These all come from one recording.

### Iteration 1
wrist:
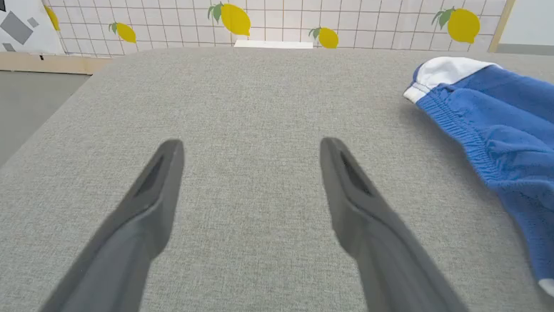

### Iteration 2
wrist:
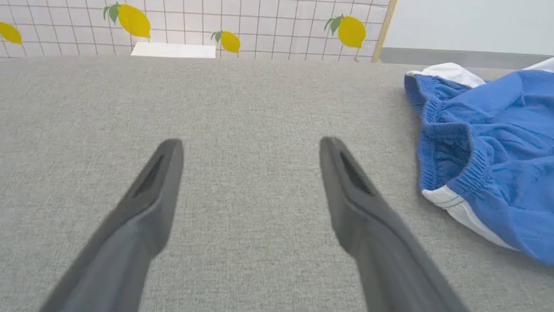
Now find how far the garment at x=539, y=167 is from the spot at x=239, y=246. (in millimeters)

About 256mm apart.

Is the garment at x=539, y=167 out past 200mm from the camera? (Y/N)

Y

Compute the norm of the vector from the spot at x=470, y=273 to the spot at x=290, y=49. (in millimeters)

It comes to 827mm.

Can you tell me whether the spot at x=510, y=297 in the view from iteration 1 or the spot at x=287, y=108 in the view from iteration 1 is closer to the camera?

That's the spot at x=510, y=297 in the view from iteration 1.

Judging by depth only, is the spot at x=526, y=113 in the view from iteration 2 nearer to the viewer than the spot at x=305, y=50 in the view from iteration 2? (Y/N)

Y

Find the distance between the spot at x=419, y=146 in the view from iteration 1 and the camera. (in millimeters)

Approximately 310mm.

